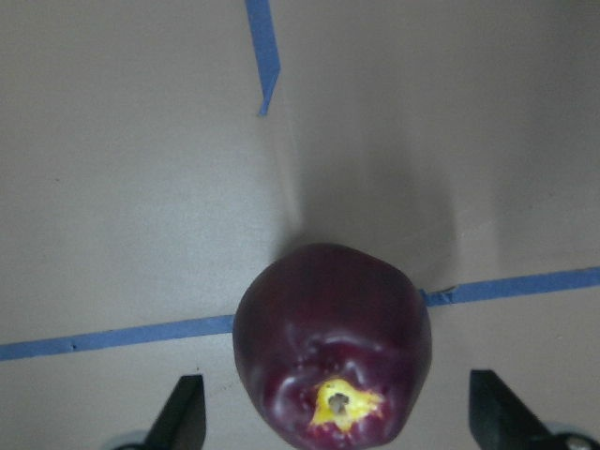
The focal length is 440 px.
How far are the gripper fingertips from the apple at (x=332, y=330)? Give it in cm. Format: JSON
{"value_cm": 2.6}

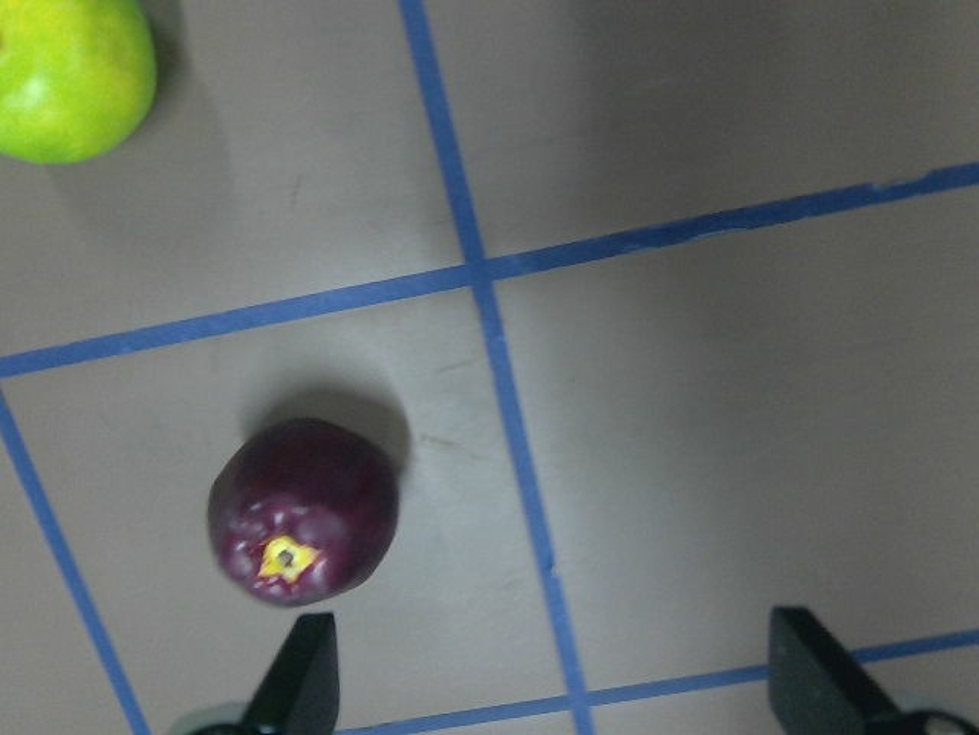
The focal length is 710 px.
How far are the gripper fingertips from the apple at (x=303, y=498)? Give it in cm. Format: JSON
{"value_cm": 14.7}

